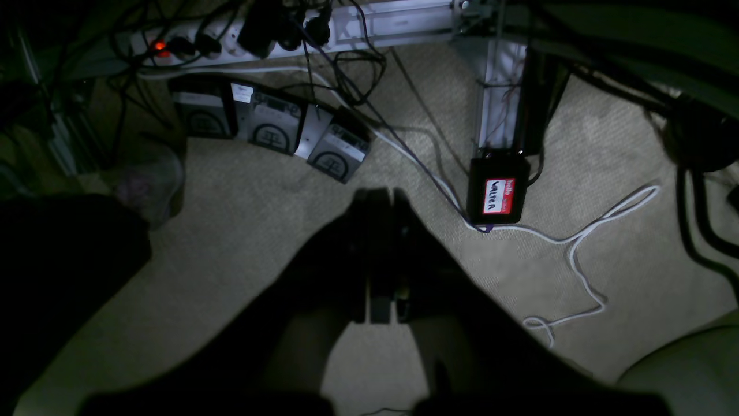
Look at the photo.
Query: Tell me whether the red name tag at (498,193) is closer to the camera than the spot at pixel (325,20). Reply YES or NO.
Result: NO
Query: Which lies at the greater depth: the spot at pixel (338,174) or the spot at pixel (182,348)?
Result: the spot at pixel (182,348)
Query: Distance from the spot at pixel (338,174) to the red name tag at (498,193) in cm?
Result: 28.4 centimeters
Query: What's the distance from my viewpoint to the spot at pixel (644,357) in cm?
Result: 92.4 centimeters
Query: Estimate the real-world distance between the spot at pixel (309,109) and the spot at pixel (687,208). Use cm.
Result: 77.4 centimeters
